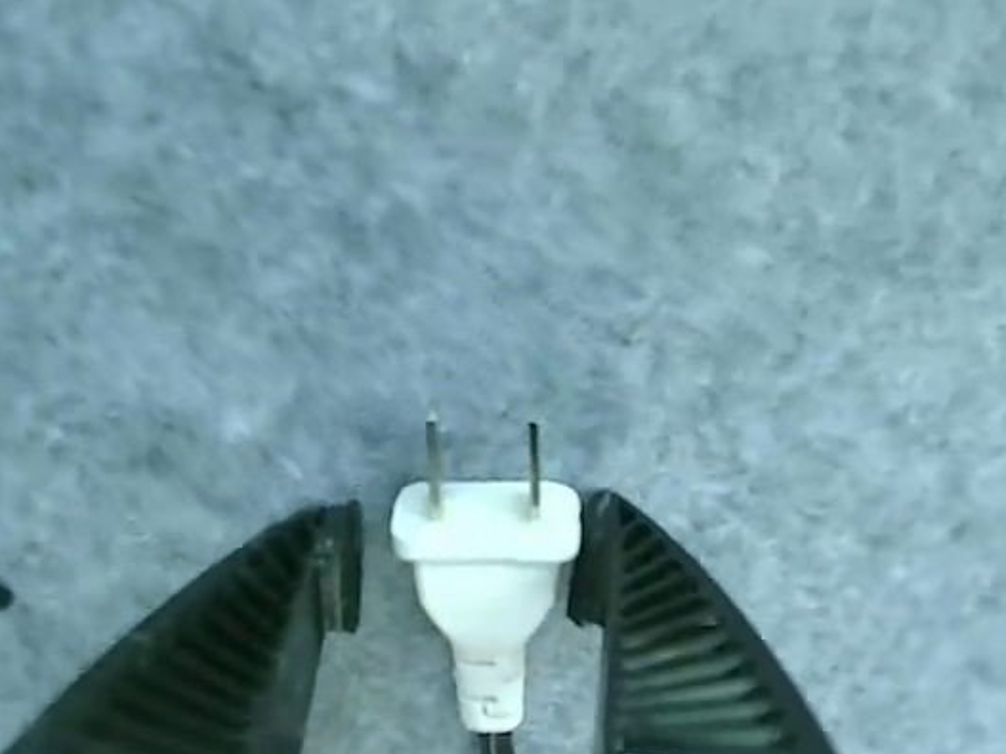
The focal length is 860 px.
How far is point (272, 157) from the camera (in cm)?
10.3
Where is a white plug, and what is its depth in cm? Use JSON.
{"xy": [485, 546], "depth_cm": 10.6}
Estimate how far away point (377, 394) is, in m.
0.114
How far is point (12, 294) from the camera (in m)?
0.107
